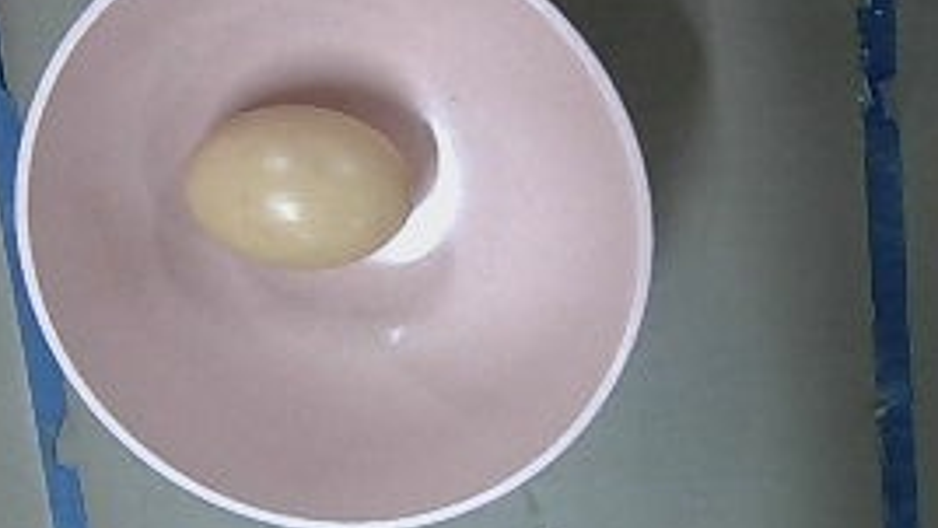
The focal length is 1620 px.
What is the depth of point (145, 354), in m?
0.40
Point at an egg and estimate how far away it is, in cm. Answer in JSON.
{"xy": [292, 183], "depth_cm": 39.9}
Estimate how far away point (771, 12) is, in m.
0.42
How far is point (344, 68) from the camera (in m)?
0.42
